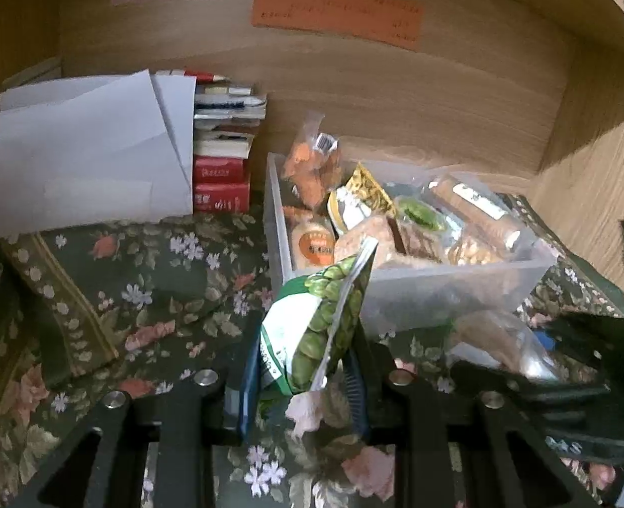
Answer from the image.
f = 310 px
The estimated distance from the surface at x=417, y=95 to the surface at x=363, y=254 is 0.346 m.
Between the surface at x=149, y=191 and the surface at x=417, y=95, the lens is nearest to the surface at x=149, y=191.
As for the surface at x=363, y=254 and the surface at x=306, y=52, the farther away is the surface at x=306, y=52.
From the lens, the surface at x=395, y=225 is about 0.197 m away.
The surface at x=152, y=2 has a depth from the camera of 0.224 m.
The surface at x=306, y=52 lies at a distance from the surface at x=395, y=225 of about 0.247 m.
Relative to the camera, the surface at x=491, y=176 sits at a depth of 0.456 m.
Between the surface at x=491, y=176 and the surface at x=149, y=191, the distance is 0.507 m.
